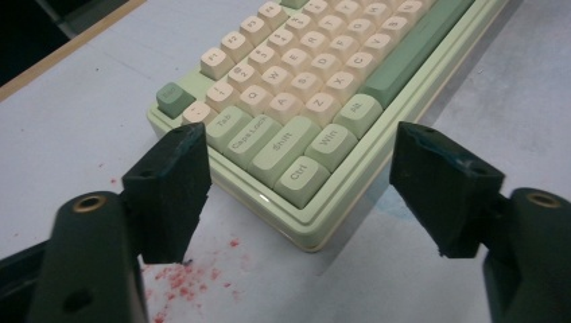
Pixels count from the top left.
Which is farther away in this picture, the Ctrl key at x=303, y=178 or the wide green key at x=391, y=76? Probably the wide green key.
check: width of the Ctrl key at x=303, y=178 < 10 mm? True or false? False
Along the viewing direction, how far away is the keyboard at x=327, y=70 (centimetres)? About 17.0 cm.
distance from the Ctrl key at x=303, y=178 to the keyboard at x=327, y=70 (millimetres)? ~73 mm
